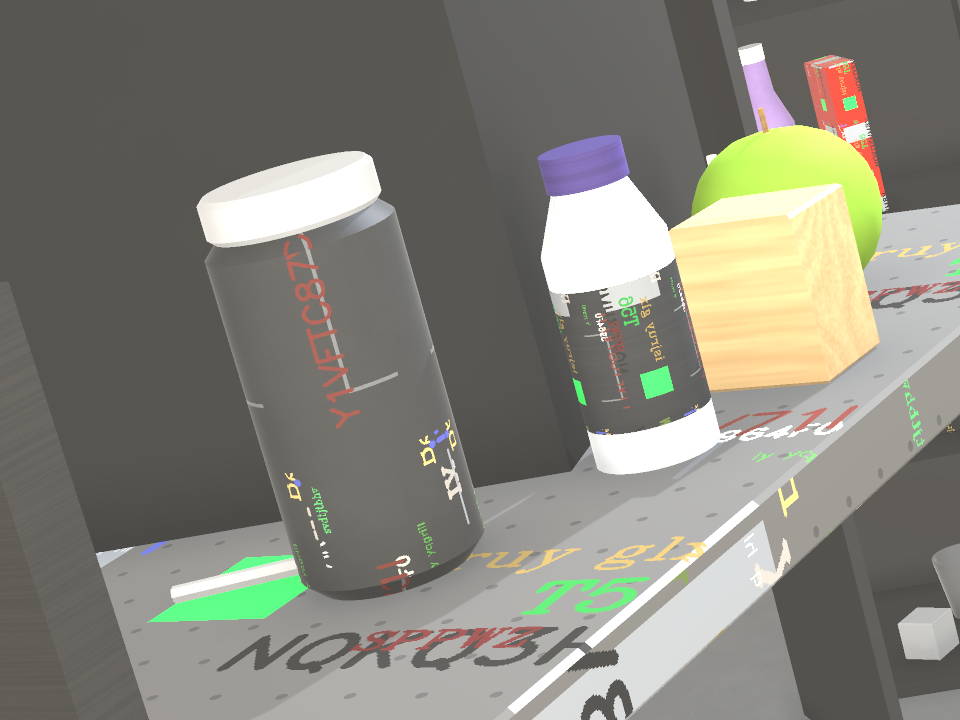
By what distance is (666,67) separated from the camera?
114.9cm

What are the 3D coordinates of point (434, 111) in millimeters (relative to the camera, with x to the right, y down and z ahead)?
(-16, -87, 894)

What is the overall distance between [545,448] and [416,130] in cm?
12.4

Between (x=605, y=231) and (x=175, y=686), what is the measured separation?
215mm

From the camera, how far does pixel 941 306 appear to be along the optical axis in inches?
39.50

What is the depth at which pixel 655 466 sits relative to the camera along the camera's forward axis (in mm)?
894

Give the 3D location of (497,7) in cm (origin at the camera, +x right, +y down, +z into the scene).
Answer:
(0.6, -12.9, 93.6)

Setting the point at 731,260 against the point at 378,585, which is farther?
the point at 731,260

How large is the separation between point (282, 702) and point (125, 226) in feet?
0.797

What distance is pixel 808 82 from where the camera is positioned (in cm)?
294.6

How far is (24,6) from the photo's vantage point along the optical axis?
3.038ft

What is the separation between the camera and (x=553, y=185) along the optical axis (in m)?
0.884

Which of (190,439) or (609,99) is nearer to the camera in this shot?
(190,439)

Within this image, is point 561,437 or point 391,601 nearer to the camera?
point 391,601

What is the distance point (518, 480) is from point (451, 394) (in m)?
0.040

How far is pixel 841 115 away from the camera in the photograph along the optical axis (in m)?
2.876

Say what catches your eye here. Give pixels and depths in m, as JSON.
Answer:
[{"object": "block", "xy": [775, 289], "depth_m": 0.938}, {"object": "bottle", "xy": [622, 313], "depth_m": 0.881}]

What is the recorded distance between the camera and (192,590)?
2.922 ft
